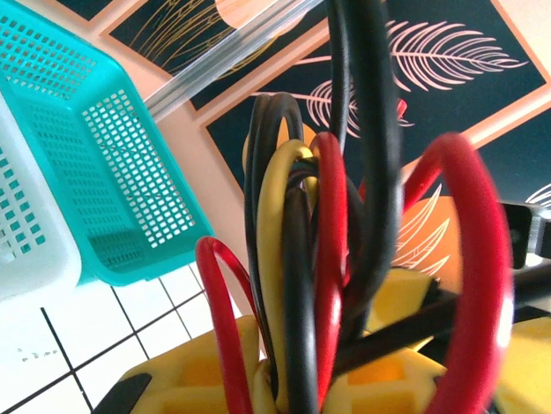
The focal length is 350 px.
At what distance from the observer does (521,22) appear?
0.647 metres

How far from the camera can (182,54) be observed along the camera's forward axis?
718mm

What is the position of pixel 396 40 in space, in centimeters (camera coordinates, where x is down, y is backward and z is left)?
(-33.5, -70.0, -24.3)

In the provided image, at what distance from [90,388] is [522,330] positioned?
37.7cm

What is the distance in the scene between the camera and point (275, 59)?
76.1 cm

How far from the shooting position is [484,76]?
2.181 feet

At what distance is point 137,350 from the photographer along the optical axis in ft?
1.392

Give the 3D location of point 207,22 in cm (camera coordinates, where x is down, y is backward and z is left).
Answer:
(-35.6, -67.2, 13.1)

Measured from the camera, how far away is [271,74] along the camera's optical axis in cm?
76.5

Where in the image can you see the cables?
[321, 261]

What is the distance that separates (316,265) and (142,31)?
67.1 cm

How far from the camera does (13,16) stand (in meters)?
0.394

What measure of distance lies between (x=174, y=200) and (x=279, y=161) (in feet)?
1.639

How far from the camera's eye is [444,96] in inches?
26.91

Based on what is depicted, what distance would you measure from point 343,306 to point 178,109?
83.2 centimetres

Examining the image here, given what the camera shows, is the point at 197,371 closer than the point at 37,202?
Yes

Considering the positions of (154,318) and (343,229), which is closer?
(343,229)

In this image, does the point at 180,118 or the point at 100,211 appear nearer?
the point at 100,211
